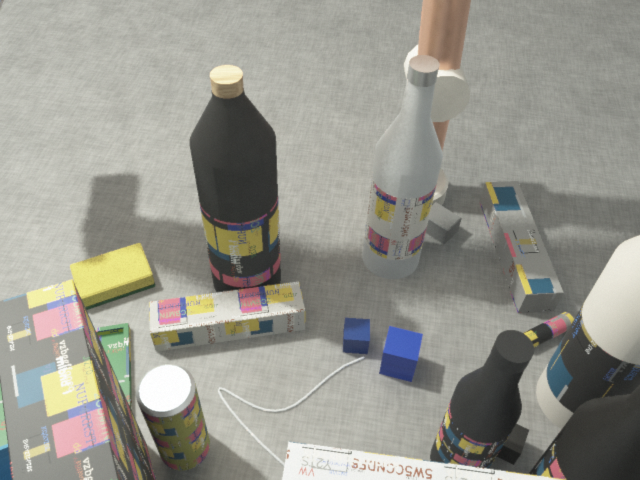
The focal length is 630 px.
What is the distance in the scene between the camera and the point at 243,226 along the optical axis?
679mm

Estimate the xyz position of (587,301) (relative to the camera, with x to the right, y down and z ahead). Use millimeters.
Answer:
(254, 58, 601)

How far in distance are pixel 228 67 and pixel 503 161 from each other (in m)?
0.54

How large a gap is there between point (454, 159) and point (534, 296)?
291 mm

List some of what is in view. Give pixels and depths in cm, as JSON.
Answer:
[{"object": "sponge", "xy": [112, 276], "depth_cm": 78.3}, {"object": "bottle", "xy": [404, 179], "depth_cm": 68.9}]

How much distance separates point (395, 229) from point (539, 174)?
0.33m

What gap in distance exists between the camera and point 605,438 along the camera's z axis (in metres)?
0.47

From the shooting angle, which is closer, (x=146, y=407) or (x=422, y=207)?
(x=146, y=407)

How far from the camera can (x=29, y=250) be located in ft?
2.76

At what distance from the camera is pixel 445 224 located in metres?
0.85

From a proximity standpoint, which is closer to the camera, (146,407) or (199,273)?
(146,407)

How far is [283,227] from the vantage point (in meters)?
0.88

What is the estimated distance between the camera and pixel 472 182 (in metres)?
0.95

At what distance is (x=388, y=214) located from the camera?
0.74 metres

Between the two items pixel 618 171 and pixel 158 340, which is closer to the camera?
pixel 158 340

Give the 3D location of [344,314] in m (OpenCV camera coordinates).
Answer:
(0.031, 0.093, 0.787)

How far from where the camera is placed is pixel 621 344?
1.850ft

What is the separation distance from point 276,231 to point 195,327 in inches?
5.65
